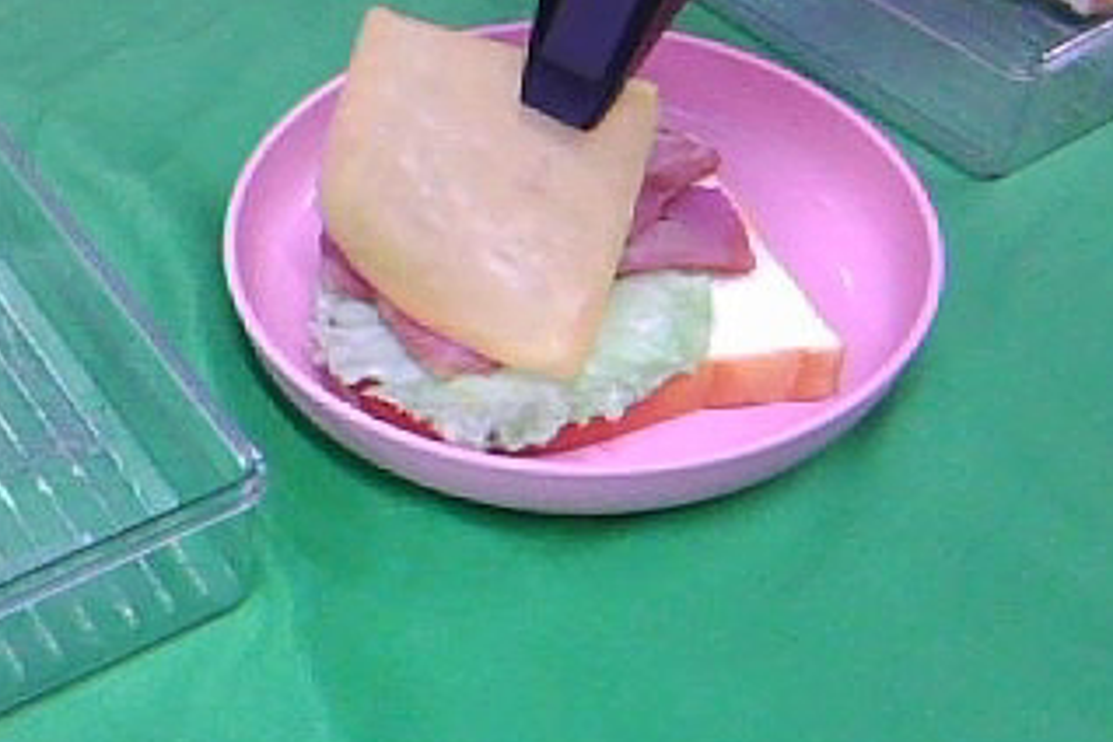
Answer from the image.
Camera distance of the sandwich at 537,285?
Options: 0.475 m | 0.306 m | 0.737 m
0.475 m

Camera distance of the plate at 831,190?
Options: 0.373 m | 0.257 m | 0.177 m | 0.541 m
0.541 m

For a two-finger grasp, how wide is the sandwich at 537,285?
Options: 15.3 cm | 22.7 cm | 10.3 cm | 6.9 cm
10.3 cm

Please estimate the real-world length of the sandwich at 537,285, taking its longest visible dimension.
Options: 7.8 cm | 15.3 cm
15.3 cm

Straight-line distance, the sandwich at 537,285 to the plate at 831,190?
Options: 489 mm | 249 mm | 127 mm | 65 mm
127 mm

